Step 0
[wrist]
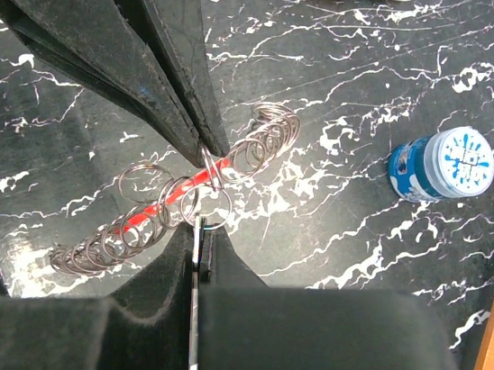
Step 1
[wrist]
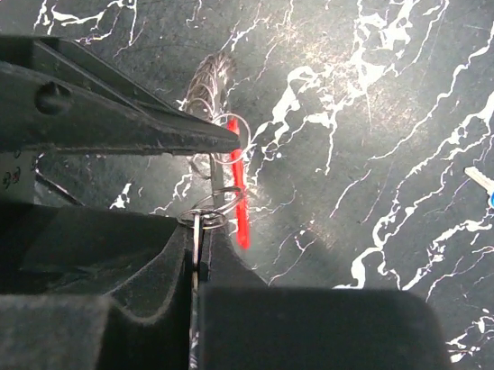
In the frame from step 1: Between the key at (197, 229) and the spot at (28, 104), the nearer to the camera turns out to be the spot at (28, 104).
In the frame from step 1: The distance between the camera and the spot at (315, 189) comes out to 34.1 centimeters.
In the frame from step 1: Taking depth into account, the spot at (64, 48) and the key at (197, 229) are 8.5 centimeters apart.
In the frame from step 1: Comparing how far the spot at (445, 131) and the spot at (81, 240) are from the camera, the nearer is the spot at (81, 240).
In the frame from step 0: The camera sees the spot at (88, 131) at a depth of 32.7 centimeters.
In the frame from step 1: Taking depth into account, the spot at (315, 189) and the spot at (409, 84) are 11.1 centimeters apart.
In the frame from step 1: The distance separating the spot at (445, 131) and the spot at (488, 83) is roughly 4.6 centimeters.
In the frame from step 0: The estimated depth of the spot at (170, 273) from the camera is 9.1 centimeters.
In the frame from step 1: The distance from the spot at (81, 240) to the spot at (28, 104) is 6.7 centimeters.
